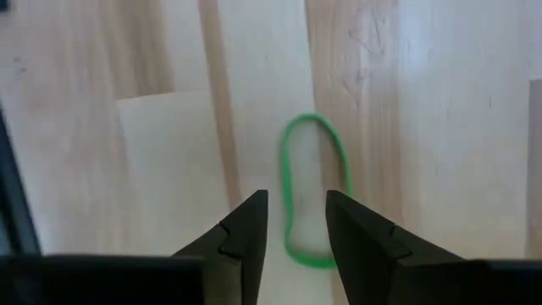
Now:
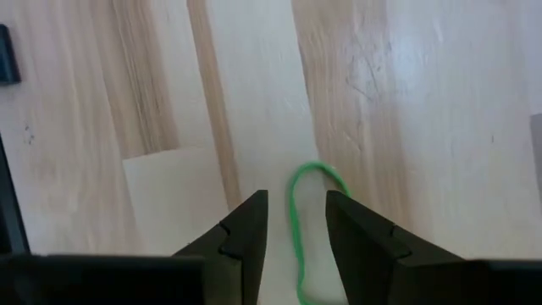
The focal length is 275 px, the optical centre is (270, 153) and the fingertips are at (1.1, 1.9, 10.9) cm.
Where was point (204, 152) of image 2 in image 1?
[200, 97]
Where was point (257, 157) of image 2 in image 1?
[254, 106]
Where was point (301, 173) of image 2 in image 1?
[296, 123]
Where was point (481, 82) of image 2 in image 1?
[485, 43]
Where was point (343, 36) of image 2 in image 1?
out of view
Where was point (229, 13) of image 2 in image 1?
out of view
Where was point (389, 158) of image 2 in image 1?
[384, 116]
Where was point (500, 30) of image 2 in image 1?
out of view
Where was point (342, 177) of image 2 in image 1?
[337, 130]
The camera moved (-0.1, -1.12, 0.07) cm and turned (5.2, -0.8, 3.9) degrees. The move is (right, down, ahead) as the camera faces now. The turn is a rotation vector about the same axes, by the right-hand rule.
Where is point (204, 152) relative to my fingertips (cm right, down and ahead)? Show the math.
Match in image 1: (200, 97)
Lens distortion: small
With the camera's turn undone = (200, 97) rotated by (-5.2, 0.8, -3.9) degrees = (202, 127)
Parallax in y = 127 − 152 = -25 px
Pixels from centre = 127 − 153 = -26 px
Depth = (focal length × move down − pixels from centre × move ahead) / parallax = (275 × (-1.12) − (-26) × 0.07) / (-25) = (-308 − (-1.82)) / (-25) = -306.18 / (-25) = 12.2 cm
Right of the camera = (x − centre x) × depth / focal length = (204 − 270) × 12.2 / 275 = -2.9 cm
Down from the camera = (y − centre y) × depth / focal length = (152 − 153) × 12.2 / 275 = 0.0 cm
From the fingertips = (right, down, depth) − fingertips = (-2.9, 0.0, 12.2) − (1.1, 1.9, 10.9) = (-4.0, -1.9, 1.3) cm
Between the fingers? no
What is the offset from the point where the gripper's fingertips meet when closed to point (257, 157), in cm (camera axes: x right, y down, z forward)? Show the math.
Match in image 1: (254, 106)
Lens distortion: small
With the camera's turn undone = (254, 106) rotated by (-5.2, 0.8, -3.9) degrees = (256, 132)
Parallax in y = 132 − 157 = -25 px
Pixels from centre = 132 − 153 = -21 px
Depth = (focal length × move down − pixels from centre × move ahead) / parallax = (275 × (-1.12) − (-21) × 0.07) / (-25) = (-308 − (-1.47)) / (-25) = -306.53 / (-25) = 12.3 cm
Right of the camera = (x − centre x) × depth / focal length = (257 − 270) × 12.3 / 275 = -0.6 cm
Down from the camera = (y − centre y) × depth / focal length = (157 − 153) × 12.3 / 275 = 0.2 cm
From the fingertips = (right, down, depth) − fingertips = (-0.6, 0.2, 12.3) − (1.1, 1.9, 10.9) = (-1.7, -1.7, 1.4) cm
Between the fingers? no
